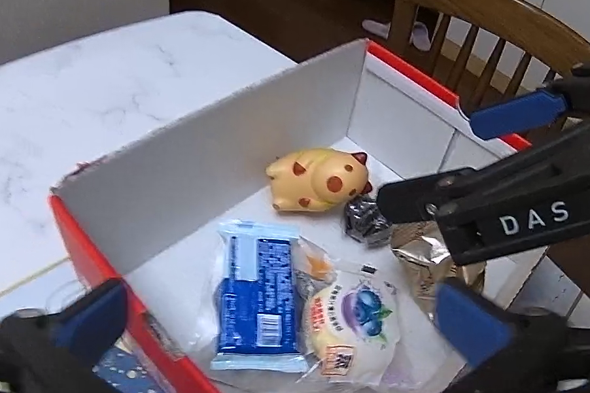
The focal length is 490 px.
Explaining to a person looking back at the camera: is the round yellow-white snack at pixel (352, 327) on their right or left relative to the blue snack at pixel (257, 303)?
Answer: Left
If a caption for this image read 'the blue snack at pixel (257, 303) is on the left, the round yellow-white snack at pixel (352, 327) is on the right', would the caption contain an error?
Answer: No
